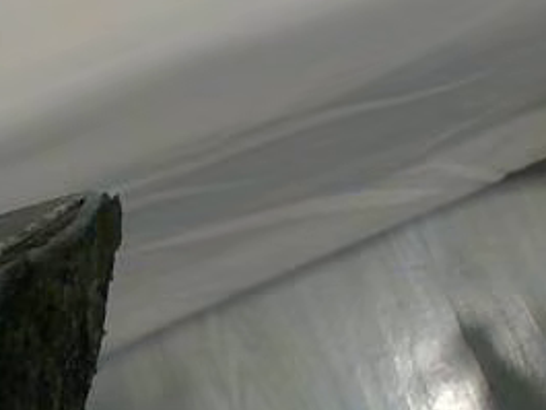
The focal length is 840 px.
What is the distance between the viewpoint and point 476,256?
2.199 ft

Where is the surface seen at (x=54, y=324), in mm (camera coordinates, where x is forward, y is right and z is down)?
(87, -22, 12)

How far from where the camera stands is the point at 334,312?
674mm

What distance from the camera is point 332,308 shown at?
67.5 centimetres

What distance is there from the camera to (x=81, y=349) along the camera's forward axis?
0.330 ft

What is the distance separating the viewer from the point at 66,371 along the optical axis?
95 mm

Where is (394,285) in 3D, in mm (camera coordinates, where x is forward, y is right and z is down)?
(675, 97, 63)

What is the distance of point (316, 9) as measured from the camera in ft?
0.734

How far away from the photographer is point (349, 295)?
0.676m

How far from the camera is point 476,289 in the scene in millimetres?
666

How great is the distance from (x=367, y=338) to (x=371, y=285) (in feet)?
0.137

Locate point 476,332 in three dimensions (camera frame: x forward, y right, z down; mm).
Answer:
(659, 159, 98)

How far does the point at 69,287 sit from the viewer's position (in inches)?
3.60
